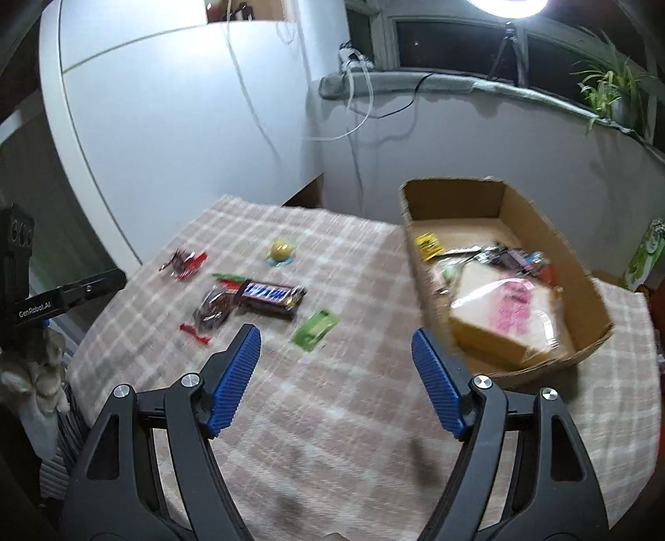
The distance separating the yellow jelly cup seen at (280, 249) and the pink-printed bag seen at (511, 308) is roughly 10.2 inches.
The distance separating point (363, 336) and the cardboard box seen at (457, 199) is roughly 8.9 inches.
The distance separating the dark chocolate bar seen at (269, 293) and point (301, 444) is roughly 5.8 inches.
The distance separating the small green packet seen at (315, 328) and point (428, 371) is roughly 6.1 inches.
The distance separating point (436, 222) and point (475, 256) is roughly 3.3 inches.
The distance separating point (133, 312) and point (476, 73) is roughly 60.4 inches.
